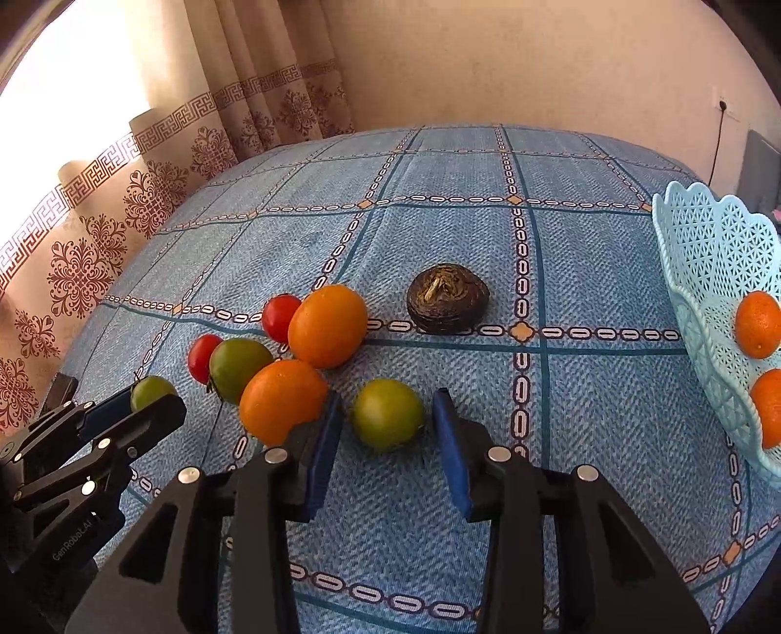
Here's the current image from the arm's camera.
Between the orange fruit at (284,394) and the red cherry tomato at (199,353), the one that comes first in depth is the orange fruit.
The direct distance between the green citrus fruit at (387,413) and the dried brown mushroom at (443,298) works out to 0.060m.
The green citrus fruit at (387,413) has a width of 0.028m.
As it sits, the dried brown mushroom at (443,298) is 0.024m tall.
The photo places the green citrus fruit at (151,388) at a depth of 0.115m.
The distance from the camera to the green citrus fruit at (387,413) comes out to 0.107m.
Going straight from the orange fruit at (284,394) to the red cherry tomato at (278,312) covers 0.058m.
